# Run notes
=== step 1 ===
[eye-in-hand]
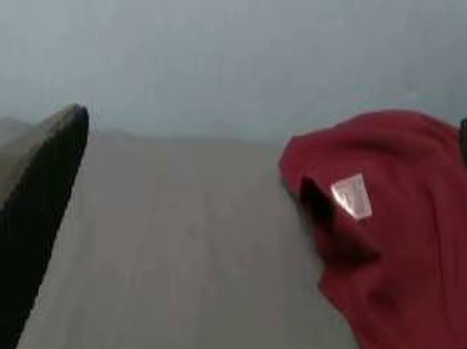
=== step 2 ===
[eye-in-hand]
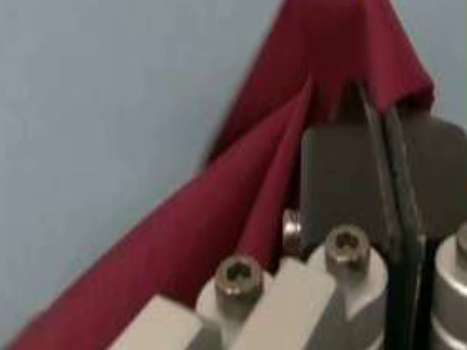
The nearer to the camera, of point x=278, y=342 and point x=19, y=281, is point x=278, y=342.
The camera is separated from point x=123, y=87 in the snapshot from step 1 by 56.8 cm.
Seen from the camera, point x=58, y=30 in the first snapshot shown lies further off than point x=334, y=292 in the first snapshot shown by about 13.3 cm.
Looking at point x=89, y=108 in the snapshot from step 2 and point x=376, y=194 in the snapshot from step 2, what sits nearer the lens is point x=376, y=194 in the snapshot from step 2.
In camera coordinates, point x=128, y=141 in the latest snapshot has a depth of 55.1 cm.
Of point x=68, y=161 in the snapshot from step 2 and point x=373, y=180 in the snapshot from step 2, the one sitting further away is point x=68, y=161 in the snapshot from step 2.
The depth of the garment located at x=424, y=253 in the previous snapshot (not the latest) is 42.0 cm.
